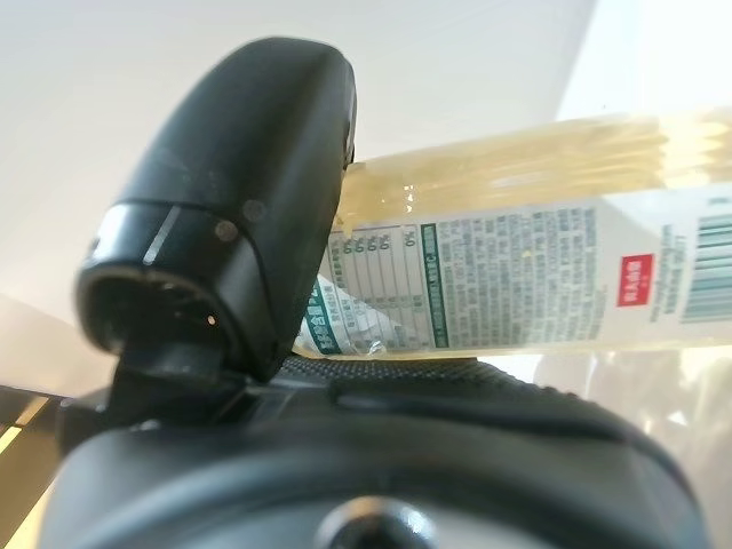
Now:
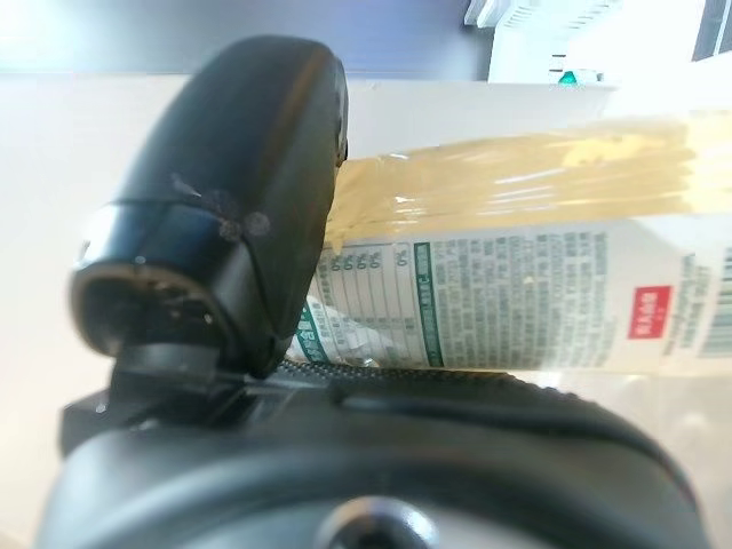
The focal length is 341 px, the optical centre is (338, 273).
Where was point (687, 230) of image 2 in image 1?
moved
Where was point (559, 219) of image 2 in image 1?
moved
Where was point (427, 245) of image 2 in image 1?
moved
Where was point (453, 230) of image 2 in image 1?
moved
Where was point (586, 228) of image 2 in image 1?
moved
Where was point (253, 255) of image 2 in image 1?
on the gripper
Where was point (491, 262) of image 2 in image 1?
moved
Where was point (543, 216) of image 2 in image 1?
moved
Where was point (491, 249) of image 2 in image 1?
moved
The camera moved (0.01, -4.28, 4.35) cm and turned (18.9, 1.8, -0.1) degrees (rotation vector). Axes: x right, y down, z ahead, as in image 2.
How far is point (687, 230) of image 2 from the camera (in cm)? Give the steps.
Same point in image 1: it moved, so can't triangulate
Depth by eye ~ 7.1 cm
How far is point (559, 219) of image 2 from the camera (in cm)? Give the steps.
Same point in image 1: it moved, so can't triangulate
Depth by eye ~ 7.7 cm
